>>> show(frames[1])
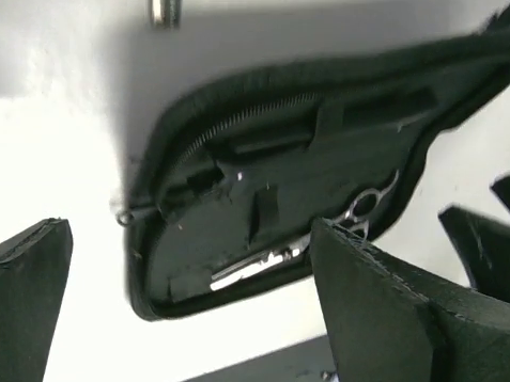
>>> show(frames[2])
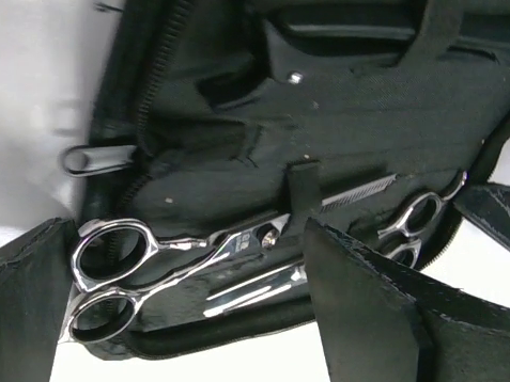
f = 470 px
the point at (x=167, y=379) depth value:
23 cm
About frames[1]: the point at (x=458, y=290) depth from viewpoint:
9 cm
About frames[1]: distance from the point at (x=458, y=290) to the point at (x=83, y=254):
19 cm
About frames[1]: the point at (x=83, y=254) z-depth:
23 cm
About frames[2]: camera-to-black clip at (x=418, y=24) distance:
14 cm
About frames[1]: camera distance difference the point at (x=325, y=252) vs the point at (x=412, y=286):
4 cm
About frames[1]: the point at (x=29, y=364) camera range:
11 cm
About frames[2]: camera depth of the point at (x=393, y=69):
17 cm
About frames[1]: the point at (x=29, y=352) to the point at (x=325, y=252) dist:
8 cm
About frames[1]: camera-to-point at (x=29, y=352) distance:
11 cm
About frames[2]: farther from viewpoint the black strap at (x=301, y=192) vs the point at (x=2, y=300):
The black strap at (x=301, y=192)
